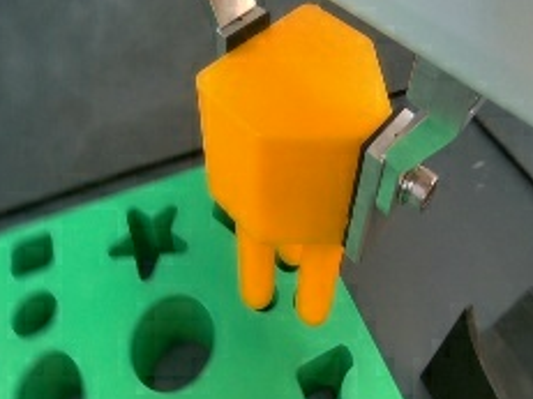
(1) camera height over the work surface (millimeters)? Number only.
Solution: 262
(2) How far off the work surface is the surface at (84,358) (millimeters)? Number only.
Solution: 50
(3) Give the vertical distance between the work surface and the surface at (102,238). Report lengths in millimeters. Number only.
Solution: 49
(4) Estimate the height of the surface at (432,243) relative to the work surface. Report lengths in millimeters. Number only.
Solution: 0
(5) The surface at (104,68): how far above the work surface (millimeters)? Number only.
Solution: 62
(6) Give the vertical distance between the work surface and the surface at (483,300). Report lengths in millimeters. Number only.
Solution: 0
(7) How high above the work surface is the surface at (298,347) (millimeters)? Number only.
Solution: 50
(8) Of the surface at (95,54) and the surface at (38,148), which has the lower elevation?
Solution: surface at (38,148)
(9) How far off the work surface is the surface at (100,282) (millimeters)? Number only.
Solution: 50
